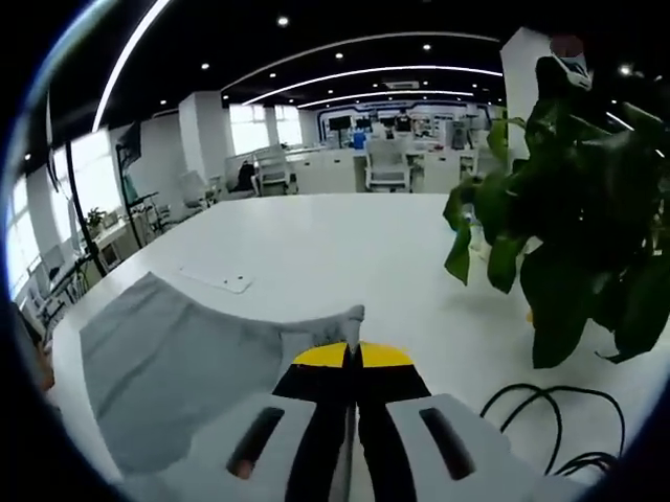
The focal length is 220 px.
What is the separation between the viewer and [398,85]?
486.4 centimetres

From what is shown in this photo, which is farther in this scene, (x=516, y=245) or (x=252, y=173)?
(x=252, y=173)

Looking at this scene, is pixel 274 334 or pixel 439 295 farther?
pixel 439 295

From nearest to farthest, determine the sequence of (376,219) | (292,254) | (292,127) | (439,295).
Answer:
(439,295)
(292,254)
(376,219)
(292,127)

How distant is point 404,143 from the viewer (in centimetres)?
219.3

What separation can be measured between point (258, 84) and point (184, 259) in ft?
17.636

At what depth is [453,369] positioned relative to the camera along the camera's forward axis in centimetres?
20.2

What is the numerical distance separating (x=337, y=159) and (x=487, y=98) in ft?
18.154

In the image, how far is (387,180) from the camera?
7.759 feet

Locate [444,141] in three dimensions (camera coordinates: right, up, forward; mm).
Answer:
(1348, 1423, 2624)

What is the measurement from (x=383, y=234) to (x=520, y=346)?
383 millimetres

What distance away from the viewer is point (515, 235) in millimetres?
169

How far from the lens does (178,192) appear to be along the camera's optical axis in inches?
145.29

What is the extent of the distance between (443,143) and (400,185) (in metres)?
1.137

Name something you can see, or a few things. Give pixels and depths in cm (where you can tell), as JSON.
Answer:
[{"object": "flat white card", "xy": [218, 278], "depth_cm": 41.7}, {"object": "leafy green plant", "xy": [565, 220]}]

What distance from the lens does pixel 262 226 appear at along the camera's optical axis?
661 mm

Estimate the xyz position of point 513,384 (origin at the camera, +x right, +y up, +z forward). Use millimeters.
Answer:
(188, -158, 158)

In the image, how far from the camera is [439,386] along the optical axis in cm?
18.8
